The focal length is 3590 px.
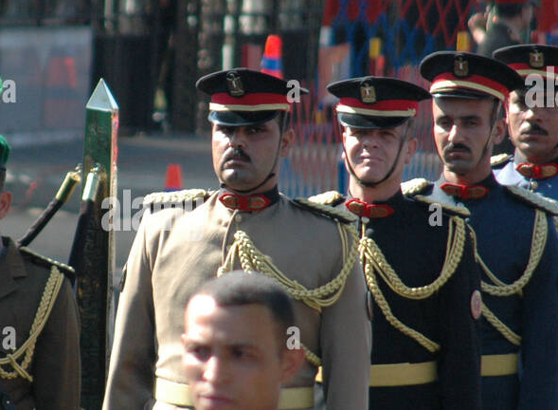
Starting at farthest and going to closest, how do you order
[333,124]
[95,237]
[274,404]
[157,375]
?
[333,124] → [95,237] → [157,375] → [274,404]

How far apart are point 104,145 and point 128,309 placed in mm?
3578

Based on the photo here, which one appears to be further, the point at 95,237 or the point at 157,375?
the point at 95,237

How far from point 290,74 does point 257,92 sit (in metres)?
34.2

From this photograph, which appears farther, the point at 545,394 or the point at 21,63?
the point at 21,63

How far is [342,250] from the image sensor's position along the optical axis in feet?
28.6

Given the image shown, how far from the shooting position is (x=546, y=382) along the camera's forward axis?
377 inches

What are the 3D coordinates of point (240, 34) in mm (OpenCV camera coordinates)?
(-434, -1897, 40043)

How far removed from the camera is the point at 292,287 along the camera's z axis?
8.62 metres

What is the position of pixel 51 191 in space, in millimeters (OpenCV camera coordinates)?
(-1857, -113, 29255)

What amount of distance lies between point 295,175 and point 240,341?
22.2 m

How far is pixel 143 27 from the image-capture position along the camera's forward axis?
38569 mm

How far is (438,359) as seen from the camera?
922cm

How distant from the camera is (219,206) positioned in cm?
897

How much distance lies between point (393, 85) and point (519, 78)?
88 centimetres

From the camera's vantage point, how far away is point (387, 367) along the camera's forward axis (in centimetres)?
923

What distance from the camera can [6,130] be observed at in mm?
33196

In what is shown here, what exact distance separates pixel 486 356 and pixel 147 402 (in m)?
1.30

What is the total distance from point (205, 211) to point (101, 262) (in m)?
3.48

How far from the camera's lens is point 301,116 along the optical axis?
96.8 ft

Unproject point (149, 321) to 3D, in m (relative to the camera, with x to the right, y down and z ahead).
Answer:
(-0.32, 0.29, 8.89)

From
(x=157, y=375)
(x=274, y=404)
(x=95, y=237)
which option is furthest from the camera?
(x=95, y=237)
